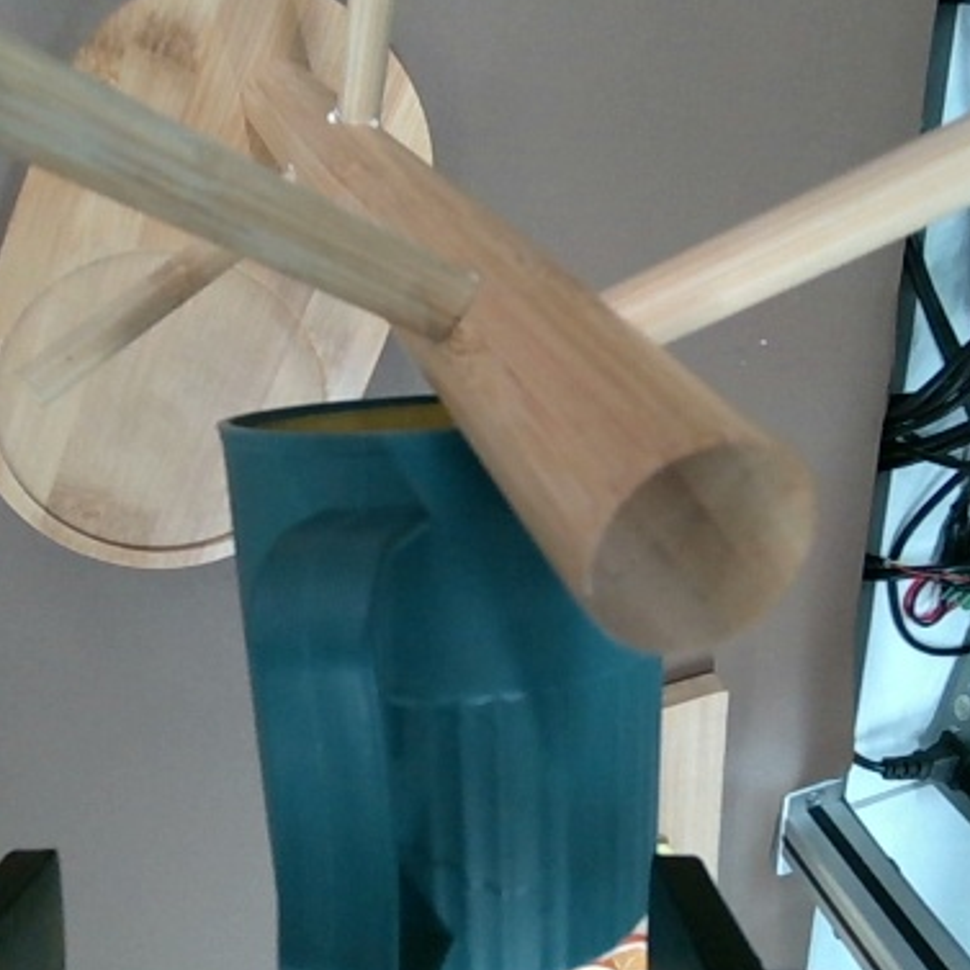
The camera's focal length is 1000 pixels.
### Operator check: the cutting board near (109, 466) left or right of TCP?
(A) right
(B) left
(B) left

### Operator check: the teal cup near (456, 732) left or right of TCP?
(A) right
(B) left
(A) right

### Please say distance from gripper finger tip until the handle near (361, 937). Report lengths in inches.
0.9 in

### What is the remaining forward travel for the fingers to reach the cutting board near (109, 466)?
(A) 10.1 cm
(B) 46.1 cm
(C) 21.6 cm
(C) 21.6 cm

